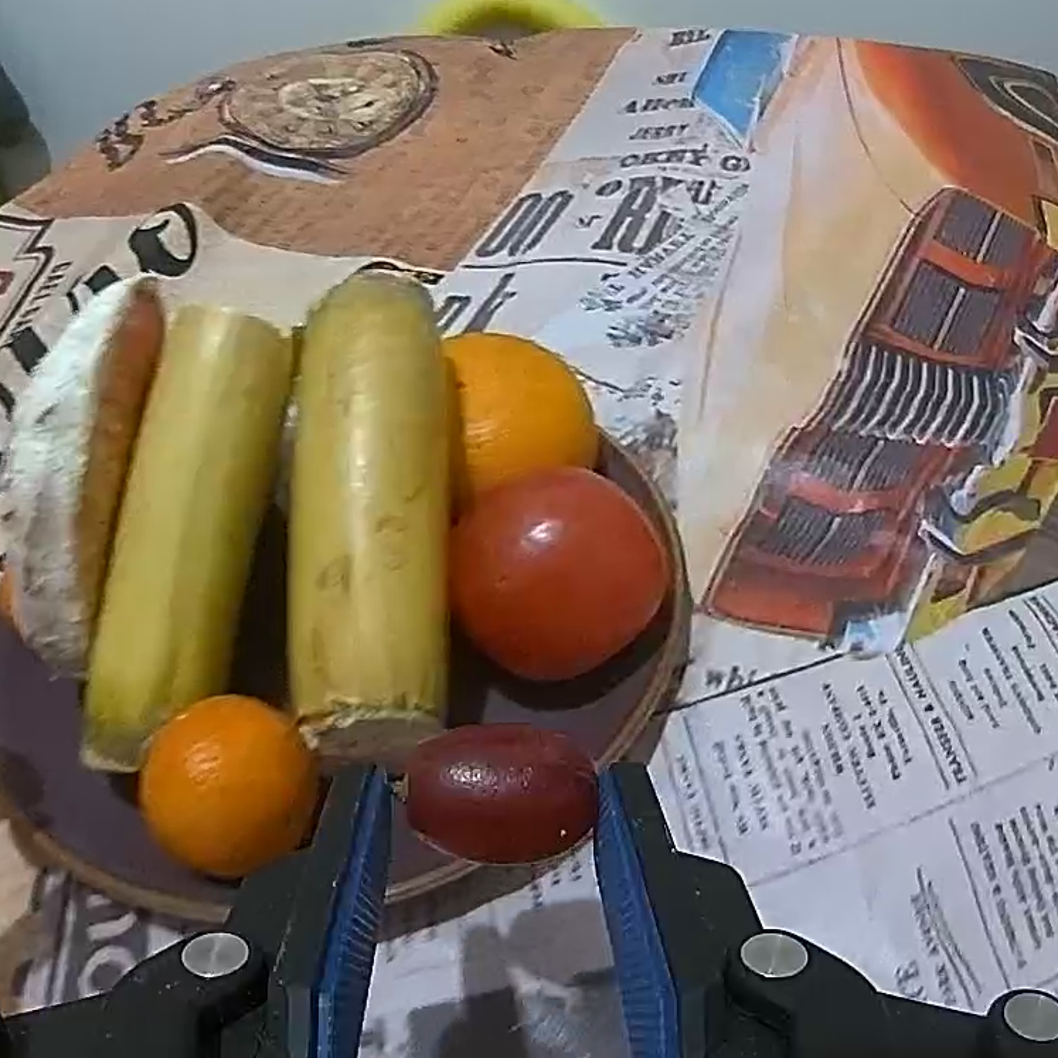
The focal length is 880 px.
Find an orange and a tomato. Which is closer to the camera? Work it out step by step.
Orange: at (228, 781), depth ~ 15.9 cm
Tomato: at (560, 570), depth ~ 18.3 cm
Comparison: 15.9 < 18.3
Closer to the camera: orange
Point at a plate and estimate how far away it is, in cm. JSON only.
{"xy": [80, 819], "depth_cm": 18.3}
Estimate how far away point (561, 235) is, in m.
0.358
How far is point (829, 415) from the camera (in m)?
0.255
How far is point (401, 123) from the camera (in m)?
0.451
